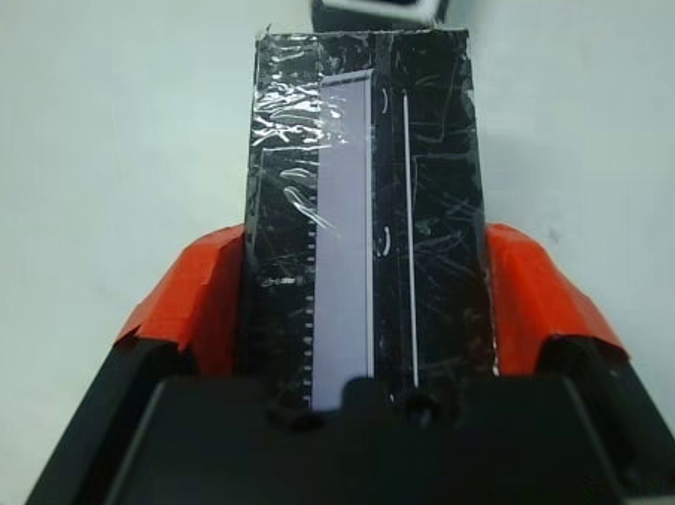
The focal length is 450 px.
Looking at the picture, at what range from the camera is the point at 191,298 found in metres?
0.088

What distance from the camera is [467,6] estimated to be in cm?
19.2

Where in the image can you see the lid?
(362, 172)

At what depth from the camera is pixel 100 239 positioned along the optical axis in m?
0.160

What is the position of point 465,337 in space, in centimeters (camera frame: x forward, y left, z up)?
(9.8, -2.9, -1.9)

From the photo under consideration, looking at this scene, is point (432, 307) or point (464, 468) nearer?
point (464, 468)

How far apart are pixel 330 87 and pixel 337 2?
2.32 inches

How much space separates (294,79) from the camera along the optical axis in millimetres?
128

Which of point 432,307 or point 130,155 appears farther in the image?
point 130,155

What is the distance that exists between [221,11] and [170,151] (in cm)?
7.3

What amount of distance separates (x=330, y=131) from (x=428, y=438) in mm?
88

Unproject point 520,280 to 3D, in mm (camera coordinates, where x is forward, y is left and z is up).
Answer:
(92, -39, -6)

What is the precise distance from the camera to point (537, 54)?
0.585 ft

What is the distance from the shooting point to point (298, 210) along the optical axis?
0.371ft

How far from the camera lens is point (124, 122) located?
180 mm

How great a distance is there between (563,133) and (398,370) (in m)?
0.118

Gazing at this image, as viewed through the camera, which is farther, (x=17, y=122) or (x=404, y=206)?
(x=17, y=122)

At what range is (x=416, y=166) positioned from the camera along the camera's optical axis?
114mm
